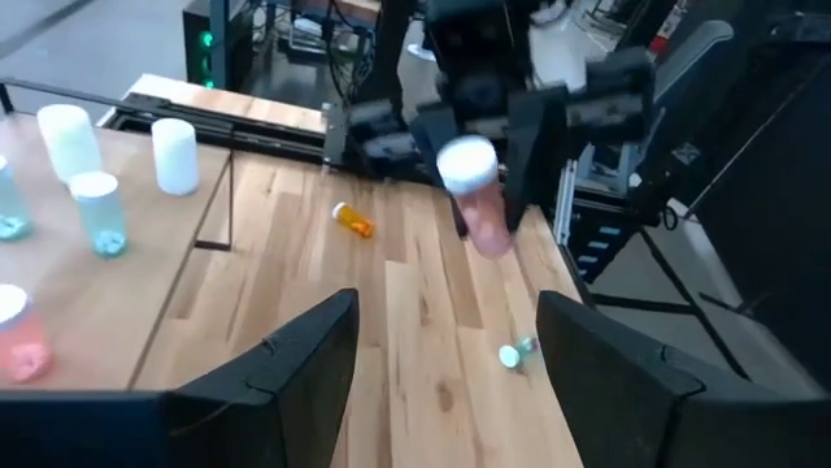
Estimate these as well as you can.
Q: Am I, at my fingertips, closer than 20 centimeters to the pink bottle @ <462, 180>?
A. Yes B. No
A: A.
